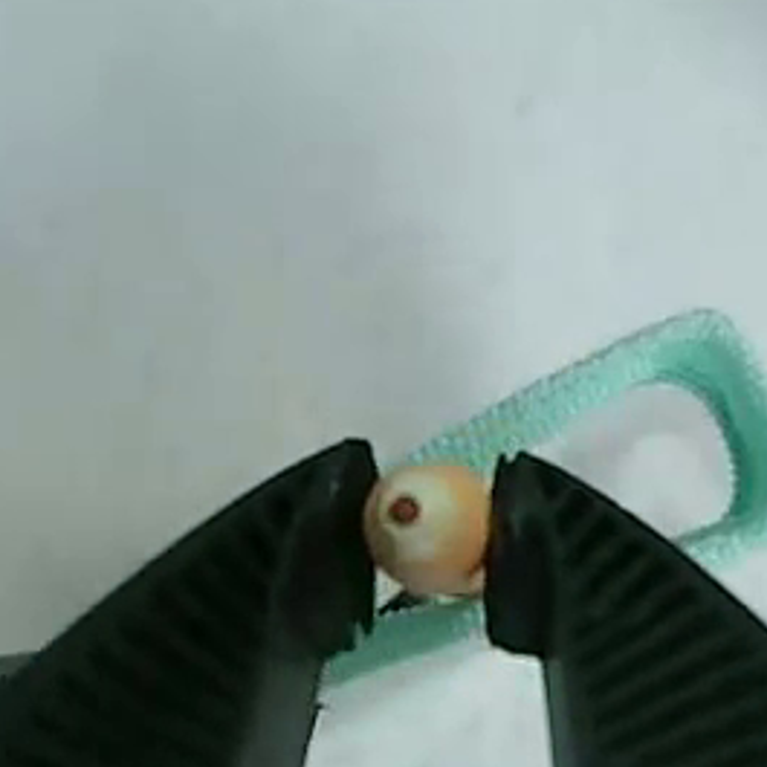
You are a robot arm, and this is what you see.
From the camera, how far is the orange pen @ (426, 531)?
around 0.129 m
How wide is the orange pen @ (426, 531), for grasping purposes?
around 0.012 m
